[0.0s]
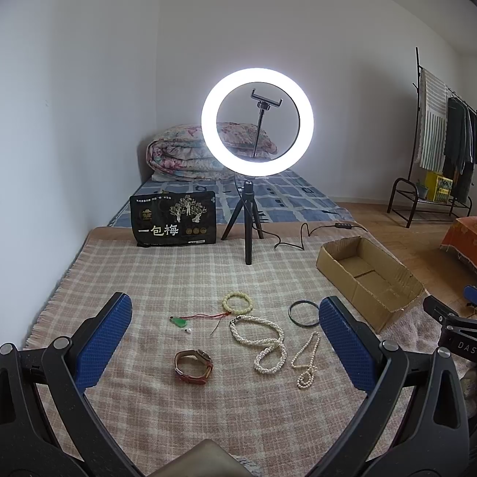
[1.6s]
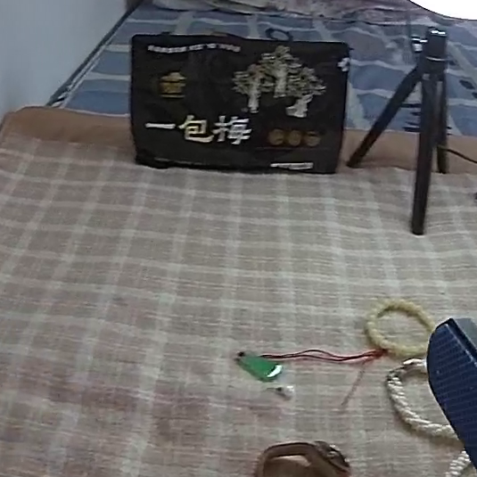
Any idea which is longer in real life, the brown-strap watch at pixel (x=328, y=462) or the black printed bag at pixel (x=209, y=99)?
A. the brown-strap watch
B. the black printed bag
B

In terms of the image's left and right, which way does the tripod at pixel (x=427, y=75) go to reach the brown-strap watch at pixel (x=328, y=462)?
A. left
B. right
A

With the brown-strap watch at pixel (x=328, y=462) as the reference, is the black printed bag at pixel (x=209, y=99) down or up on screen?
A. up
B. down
A

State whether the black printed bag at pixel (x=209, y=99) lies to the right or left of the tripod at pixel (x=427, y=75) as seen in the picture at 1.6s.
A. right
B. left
B

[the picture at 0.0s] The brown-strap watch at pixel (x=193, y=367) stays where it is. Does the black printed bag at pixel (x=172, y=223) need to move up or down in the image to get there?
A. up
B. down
B

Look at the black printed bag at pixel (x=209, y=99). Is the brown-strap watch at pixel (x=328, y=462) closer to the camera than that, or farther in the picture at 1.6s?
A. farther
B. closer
B

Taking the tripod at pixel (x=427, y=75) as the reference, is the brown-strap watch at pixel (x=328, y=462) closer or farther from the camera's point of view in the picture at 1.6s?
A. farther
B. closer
B

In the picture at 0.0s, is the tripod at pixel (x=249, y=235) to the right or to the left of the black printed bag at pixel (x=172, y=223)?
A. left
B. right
B

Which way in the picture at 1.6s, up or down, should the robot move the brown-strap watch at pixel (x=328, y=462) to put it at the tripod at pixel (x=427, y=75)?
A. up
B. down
A

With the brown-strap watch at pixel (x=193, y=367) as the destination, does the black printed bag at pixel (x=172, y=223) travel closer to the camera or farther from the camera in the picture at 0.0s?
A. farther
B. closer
B

